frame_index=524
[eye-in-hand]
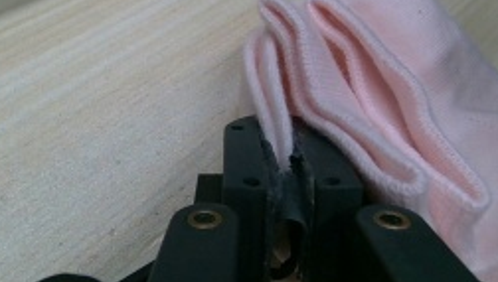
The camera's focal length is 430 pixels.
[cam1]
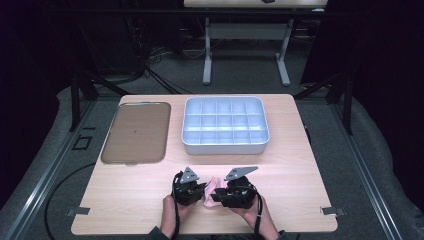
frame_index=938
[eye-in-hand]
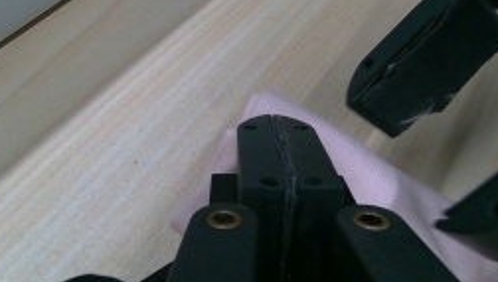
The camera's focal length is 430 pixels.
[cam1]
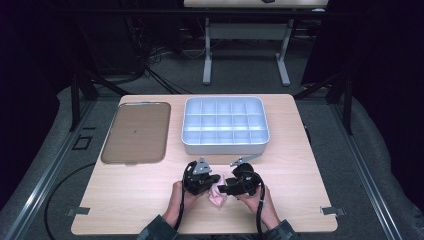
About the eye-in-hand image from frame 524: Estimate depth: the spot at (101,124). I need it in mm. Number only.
114

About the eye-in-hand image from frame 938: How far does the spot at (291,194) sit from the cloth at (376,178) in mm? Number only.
41

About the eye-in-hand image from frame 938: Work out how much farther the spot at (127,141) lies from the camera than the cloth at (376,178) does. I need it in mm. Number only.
38

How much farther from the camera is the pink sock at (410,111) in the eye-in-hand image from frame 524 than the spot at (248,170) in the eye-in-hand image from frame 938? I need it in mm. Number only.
26

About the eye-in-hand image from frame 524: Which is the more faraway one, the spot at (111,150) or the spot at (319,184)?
spot at (111,150)

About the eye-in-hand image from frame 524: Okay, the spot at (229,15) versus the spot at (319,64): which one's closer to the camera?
spot at (319,64)

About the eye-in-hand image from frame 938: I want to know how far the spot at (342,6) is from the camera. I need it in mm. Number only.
181

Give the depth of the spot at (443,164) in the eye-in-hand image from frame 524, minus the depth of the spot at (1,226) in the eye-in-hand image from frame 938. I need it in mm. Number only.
-24

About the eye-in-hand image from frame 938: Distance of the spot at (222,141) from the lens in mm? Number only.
132

